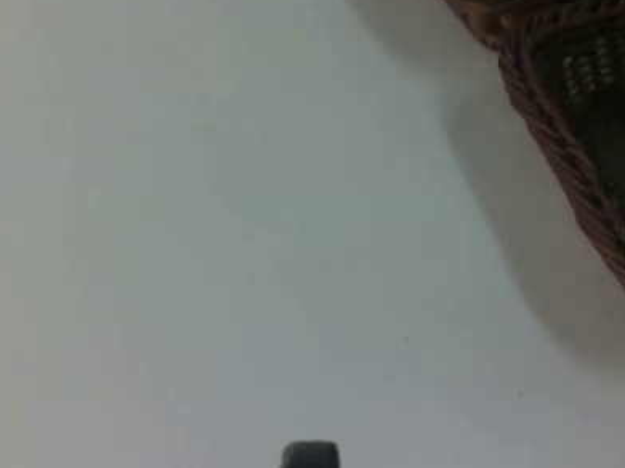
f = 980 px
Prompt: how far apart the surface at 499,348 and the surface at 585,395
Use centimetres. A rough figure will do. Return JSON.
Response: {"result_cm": 4}

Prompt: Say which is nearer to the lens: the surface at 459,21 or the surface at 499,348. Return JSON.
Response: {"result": "surface at 499,348"}

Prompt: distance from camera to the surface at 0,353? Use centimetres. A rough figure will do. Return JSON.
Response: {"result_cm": 48}

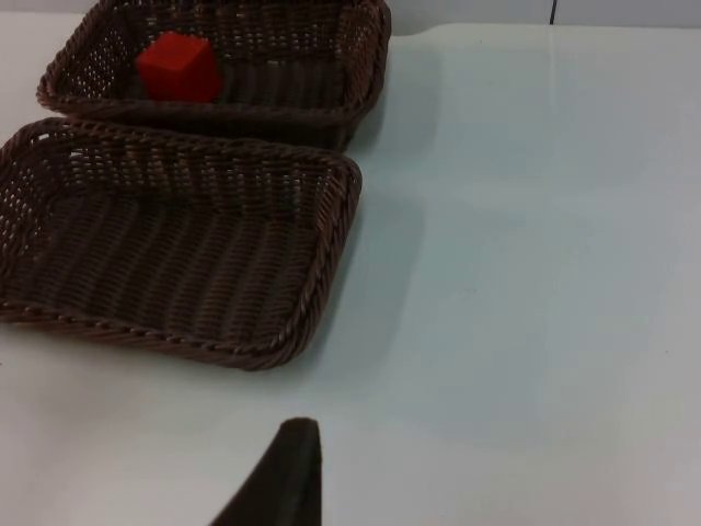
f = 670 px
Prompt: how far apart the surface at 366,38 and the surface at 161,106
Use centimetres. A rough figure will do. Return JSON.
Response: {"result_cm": 20}

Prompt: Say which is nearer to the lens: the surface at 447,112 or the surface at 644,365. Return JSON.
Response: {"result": "surface at 644,365"}

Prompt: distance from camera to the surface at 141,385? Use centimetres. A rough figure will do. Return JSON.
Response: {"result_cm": 46}

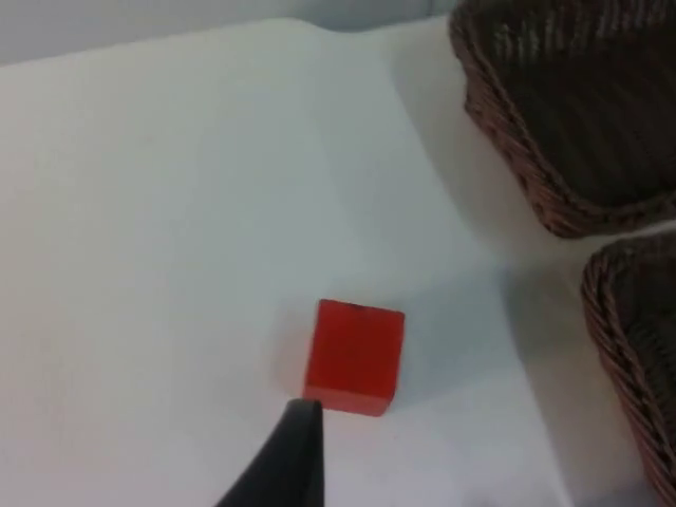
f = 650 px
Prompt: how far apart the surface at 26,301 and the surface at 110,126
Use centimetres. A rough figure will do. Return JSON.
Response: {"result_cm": 14}

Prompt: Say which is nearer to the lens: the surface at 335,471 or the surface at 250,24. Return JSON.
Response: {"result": "surface at 335,471"}

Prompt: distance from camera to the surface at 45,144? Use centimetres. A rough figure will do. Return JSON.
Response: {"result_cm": 44}

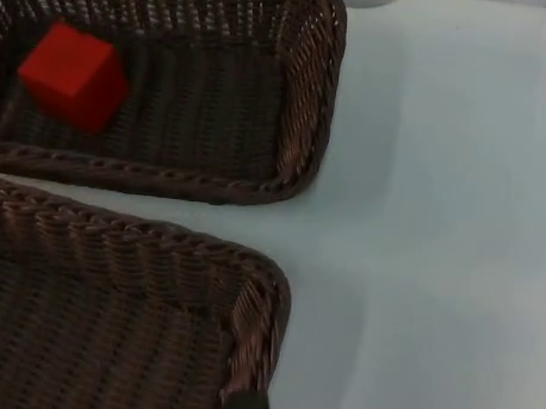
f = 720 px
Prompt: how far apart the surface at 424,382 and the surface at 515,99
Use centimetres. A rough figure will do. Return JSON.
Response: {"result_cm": 25}

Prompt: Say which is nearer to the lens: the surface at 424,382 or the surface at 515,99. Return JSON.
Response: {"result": "surface at 424,382"}

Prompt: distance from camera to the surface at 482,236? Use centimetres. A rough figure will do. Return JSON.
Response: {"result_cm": 52}

